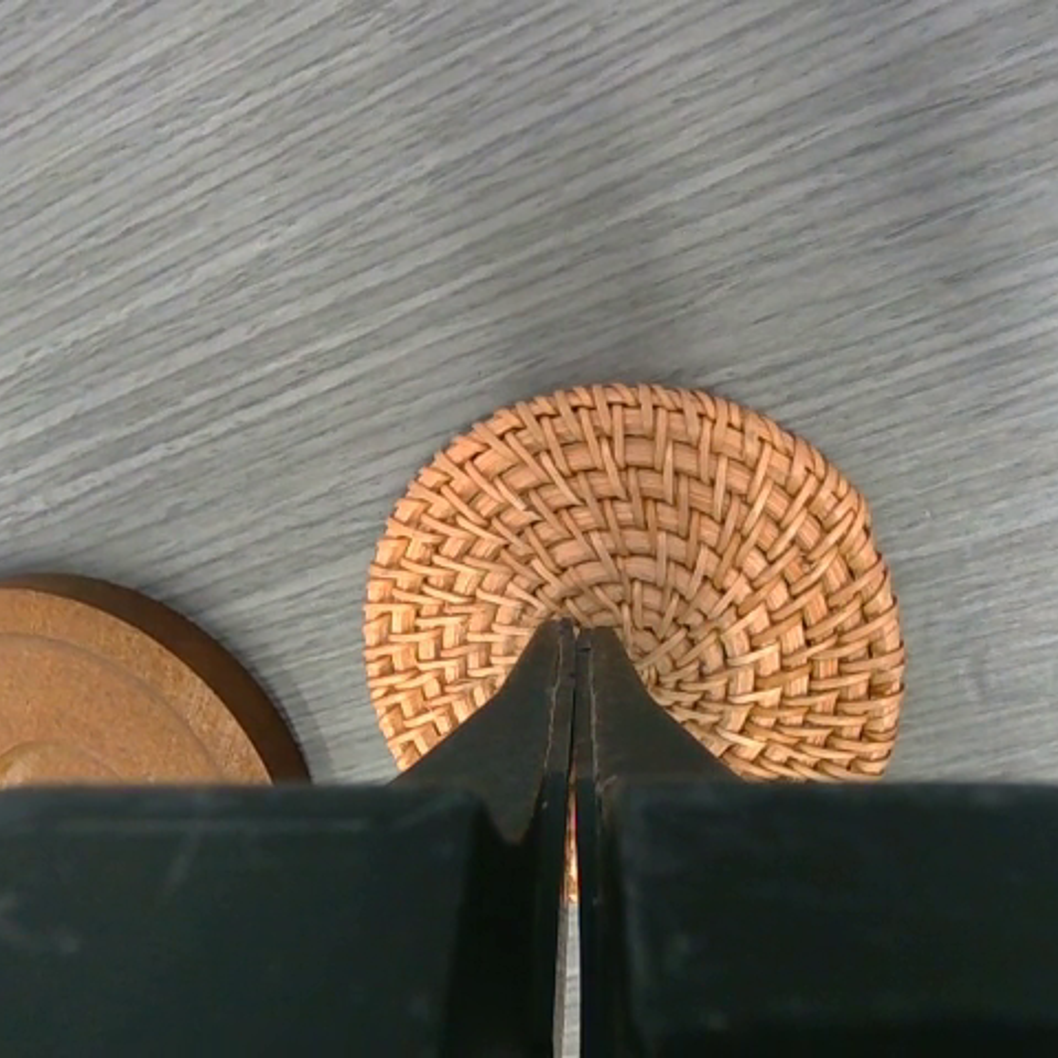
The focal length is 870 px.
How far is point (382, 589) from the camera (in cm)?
15.2
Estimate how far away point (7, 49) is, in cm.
15.2
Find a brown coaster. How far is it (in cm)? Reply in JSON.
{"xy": [651, 512], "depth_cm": 14.3}
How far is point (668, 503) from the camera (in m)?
0.143
